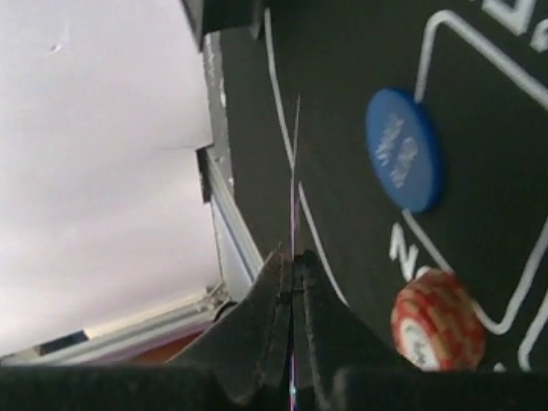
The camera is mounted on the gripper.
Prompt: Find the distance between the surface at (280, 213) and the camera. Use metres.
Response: about 0.444 metres

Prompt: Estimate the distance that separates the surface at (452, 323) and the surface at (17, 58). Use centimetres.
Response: about 48.1 centimetres

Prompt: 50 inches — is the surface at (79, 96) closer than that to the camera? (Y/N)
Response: Y

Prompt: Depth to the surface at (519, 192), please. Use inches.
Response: about 6.7 inches

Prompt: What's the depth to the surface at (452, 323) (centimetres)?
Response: about 20.8 centimetres

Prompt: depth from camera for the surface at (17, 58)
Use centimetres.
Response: about 54.5 centimetres

